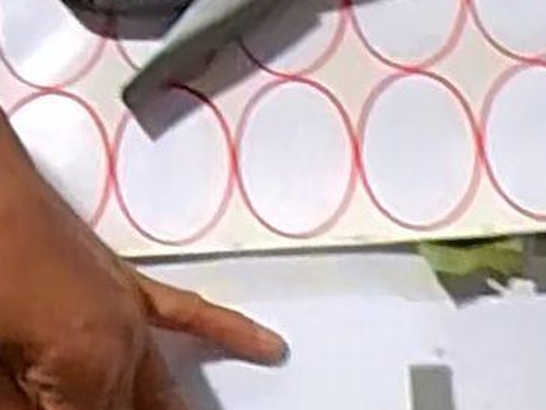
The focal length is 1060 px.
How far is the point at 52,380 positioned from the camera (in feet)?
1.098

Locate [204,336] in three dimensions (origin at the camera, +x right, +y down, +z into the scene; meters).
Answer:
(-0.025, 0.050, 0.397)

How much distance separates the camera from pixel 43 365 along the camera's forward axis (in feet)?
1.090

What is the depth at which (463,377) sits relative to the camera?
0.434 meters

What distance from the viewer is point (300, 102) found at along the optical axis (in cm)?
46.8

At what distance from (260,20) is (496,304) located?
160mm

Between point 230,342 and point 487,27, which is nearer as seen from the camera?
point 230,342

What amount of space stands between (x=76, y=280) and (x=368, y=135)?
0.170 metres

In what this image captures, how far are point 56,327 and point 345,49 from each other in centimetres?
20.4

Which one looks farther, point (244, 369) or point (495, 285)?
point (495, 285)

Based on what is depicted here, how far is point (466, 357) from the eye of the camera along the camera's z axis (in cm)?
43.5

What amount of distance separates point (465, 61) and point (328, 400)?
0.162 meters

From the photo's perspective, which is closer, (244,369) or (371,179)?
(244,369)

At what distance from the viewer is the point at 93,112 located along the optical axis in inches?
18.48

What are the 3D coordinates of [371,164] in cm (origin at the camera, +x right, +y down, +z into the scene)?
(4.3, -1.8, 45.8)

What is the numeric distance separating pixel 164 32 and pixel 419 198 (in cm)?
13.4

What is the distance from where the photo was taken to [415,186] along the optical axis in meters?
0.453

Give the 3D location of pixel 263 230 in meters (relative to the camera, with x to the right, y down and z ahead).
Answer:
(-0.004, 0.011, 0.455)

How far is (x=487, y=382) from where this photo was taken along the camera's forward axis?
0.434 m

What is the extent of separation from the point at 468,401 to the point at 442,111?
4.94 inches

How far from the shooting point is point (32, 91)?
1.556 feet
